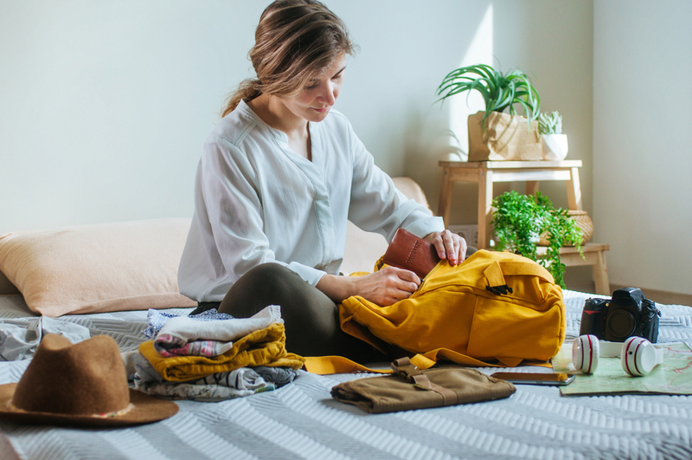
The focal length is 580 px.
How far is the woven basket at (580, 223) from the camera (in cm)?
238.7
